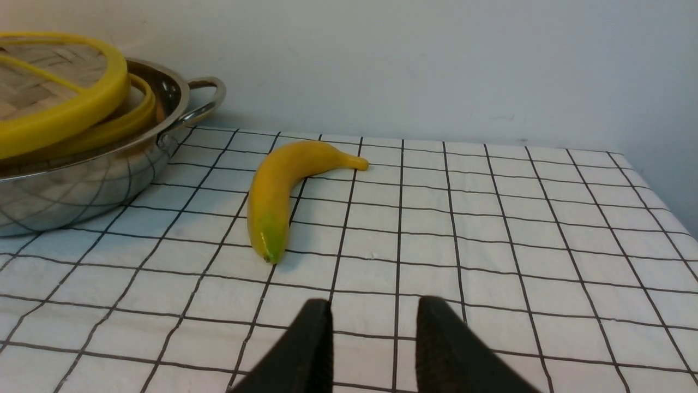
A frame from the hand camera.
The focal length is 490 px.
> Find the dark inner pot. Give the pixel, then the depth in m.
no dark inner pot in view
> Locate the banana with one point.
(278, 191)
